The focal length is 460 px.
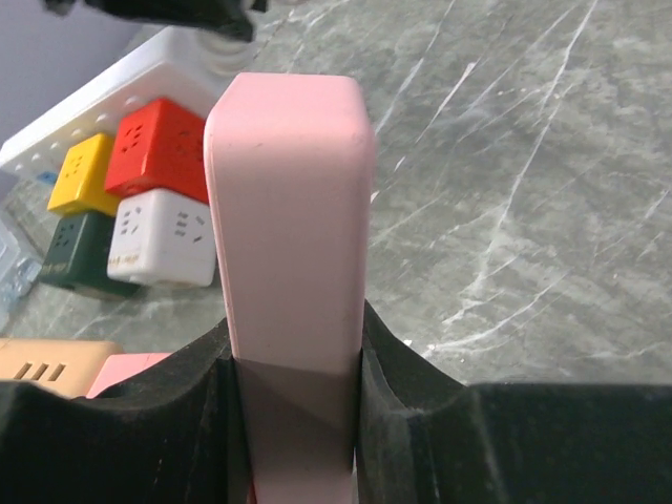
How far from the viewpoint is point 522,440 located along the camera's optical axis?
32 mm

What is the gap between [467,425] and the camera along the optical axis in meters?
0.040

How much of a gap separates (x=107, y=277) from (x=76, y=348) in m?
0.197

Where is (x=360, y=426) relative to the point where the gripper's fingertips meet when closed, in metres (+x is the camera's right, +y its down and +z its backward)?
(0.015, 0.022, 0.044)

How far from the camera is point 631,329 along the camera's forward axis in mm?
201

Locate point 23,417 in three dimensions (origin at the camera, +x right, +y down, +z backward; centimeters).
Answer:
(-2.6, 1.4, -3.7)

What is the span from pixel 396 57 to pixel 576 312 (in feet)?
0.753

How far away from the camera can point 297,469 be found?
112mm

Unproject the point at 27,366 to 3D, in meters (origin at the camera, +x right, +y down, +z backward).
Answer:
(-0.112, 0.042, -0.161)

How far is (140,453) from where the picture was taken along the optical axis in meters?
0.053

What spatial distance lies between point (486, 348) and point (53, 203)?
13.68 inches

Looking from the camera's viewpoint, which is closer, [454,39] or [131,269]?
[131,269]

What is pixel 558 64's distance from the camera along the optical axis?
0.904 ft

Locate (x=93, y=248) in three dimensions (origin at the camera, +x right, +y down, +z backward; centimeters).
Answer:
(-18.2, -0.3, -33.6)

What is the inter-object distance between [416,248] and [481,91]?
11.4cm

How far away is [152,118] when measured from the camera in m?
0.302

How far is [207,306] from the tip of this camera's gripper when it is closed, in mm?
200

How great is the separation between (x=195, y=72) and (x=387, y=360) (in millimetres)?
263

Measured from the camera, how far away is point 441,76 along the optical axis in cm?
31.6

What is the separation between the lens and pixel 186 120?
0.315 m

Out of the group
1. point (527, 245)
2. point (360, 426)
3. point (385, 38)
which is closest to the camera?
point (360, 426)

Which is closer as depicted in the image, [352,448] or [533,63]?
[352,448]

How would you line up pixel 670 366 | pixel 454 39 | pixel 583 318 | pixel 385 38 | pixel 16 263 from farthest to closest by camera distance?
pixel 16 263, pixel 385 38, pixel 454 39, pixel 583 318, pixel 670 366

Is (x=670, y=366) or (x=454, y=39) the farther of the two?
(x=454, y=39)

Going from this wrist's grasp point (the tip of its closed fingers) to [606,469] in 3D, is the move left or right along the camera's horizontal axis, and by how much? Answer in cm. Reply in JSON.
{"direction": "right", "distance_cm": 2.7}

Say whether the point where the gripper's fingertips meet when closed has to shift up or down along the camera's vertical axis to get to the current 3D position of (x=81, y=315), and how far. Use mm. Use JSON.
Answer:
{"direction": "down", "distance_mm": 39}
